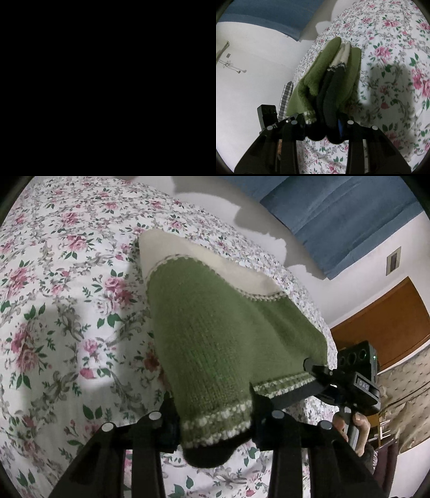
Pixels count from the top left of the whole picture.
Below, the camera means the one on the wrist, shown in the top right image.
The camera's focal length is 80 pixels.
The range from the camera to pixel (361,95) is 6 inches.
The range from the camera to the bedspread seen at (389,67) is 4 inches.
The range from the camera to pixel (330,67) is 5 inches.
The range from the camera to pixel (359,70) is 7 inches.
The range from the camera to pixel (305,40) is 29 inches.
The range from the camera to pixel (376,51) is 5 inches.
